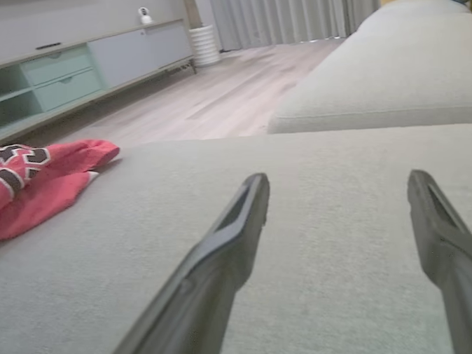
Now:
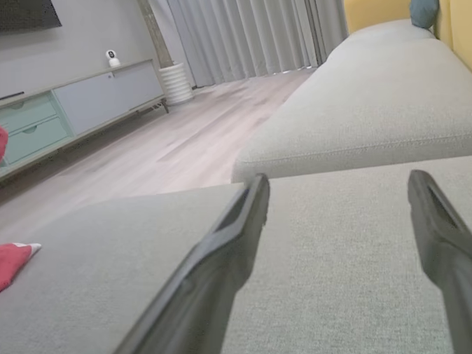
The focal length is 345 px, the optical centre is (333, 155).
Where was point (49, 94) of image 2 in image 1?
[85, 46]
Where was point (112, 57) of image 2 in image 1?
[144, 15]
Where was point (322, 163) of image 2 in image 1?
[355, 123]
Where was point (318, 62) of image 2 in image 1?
[347, 32]
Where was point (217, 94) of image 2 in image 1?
[244, 58]
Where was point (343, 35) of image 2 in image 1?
[374, 6]
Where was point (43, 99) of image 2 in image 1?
[79, 51]
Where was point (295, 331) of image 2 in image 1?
[344, 245]
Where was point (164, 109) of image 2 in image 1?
[192, 70]
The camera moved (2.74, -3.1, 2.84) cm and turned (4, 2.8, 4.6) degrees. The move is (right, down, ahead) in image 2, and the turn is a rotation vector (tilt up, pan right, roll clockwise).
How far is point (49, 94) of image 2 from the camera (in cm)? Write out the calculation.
In image 1: (85, 46)
Lens distortion: too large to triangulate
Depth by eye ~ 211.1 cm
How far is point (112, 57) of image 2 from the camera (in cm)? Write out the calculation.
In image 1: (144, 15)
Lens distortion: small
Without the rotation = (144, 15) rotated by (-4, -2.8, -4.6) degrees = (117, 55)
Shift in x = 117 - 112 = 5 px, too small to triangulate
Depth by eye ~ 300.3 cm
